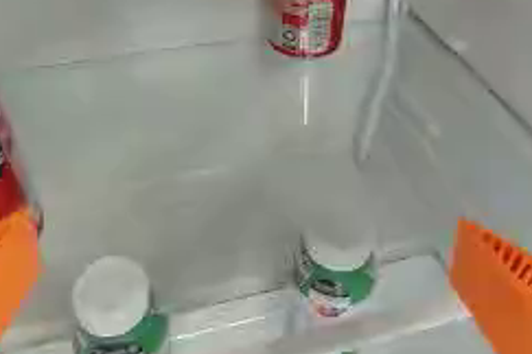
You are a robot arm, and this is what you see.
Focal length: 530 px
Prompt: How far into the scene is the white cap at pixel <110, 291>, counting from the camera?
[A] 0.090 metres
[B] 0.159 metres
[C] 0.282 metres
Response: [C] 0.282 metres

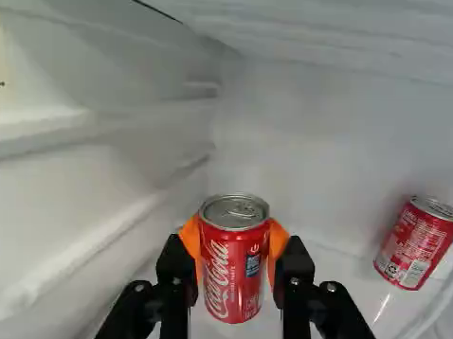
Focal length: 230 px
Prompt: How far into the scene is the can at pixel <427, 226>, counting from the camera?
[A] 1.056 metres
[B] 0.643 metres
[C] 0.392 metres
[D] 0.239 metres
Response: [D] 0.239 metres

